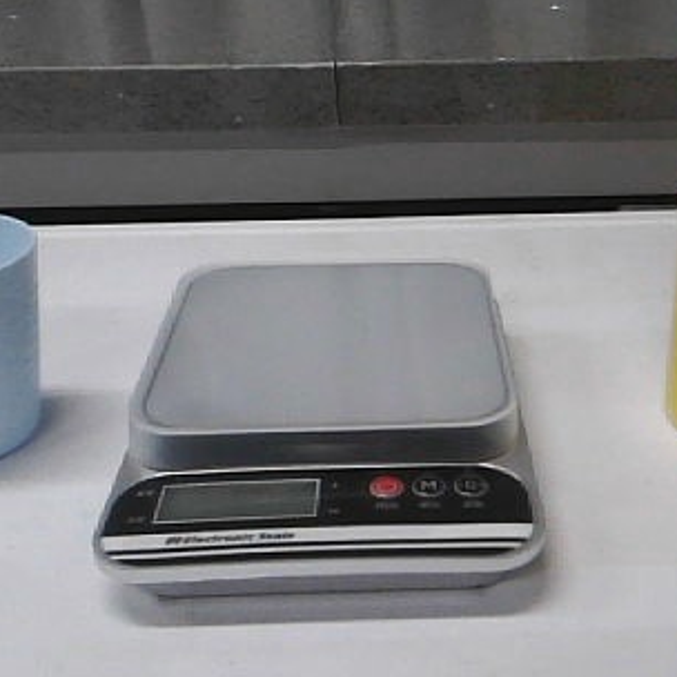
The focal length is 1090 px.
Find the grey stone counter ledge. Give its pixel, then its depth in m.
(179, 30), 1.243 m
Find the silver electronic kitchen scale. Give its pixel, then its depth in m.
(254, 468), 0.385 m
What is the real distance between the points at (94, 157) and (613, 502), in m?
0.405
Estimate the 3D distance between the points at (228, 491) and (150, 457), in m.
0.032
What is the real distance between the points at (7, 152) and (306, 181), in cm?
18.0
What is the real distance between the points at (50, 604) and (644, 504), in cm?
20.9
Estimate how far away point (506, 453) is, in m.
0.393
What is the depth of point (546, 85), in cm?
63.3
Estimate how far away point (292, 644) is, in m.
0.337
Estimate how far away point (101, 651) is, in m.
0.337
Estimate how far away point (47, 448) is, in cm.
44.2
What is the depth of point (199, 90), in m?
0.629
